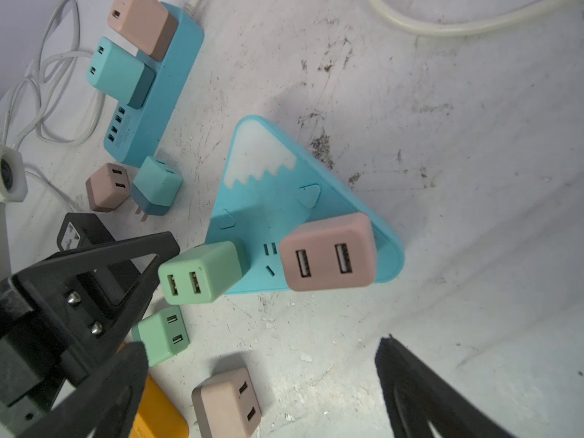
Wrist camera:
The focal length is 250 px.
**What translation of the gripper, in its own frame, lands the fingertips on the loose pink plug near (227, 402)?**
2.2 cm left; 12.0 cm down; 4.7 cm forward

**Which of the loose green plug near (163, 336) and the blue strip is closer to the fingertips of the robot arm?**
loose green plug

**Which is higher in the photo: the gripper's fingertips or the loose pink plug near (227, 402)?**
the gripper's fingertips

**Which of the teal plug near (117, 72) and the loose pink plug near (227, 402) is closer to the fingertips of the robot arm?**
loose pink plug

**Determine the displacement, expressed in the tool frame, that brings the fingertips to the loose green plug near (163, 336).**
8.6 cm left; 11.0 cm down; 9.4 cm forward

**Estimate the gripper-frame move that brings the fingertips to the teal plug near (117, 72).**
12.5 cm left; 9.2 cm up; 19.3 cm forward

